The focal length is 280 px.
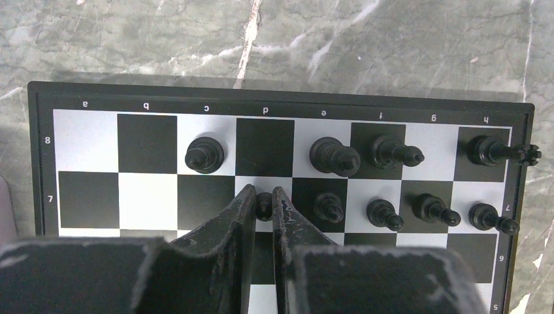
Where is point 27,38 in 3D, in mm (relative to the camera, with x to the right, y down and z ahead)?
(-141, -68, 158)

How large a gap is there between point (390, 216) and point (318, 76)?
3.52 inches

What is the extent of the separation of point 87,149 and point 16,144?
0.053m

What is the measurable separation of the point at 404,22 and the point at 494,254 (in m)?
0.152

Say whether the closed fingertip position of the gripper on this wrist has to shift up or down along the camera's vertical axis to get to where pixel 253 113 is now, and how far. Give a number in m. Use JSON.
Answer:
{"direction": "up", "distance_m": 0.042}

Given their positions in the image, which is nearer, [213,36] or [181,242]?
[181,242]

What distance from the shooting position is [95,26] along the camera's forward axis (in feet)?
0.524

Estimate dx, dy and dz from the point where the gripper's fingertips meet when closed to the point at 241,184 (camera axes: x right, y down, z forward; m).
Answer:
(-0.013, -0.003, 0.008)

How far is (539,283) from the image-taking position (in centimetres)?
19.3

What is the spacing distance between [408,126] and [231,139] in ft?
0.327

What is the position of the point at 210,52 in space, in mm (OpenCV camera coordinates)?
(-38, -62, 165)

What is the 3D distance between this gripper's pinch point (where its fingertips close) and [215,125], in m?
0.044

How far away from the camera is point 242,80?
167 millimetres

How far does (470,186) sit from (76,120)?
0.738 ft

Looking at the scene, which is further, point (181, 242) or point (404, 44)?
point (404, 44)

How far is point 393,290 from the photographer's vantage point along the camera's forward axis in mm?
31

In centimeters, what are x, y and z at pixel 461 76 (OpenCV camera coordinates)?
(11.6, -5.1, 17.5)

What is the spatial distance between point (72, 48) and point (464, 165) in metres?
0.236

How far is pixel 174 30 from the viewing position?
0.533 feet

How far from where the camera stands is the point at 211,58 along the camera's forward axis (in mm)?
165

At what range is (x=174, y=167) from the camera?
154mm

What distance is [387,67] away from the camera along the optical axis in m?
0.172

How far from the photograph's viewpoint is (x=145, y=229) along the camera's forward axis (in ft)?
0.513

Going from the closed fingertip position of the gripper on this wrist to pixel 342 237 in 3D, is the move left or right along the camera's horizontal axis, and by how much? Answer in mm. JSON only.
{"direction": "right", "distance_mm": 44}
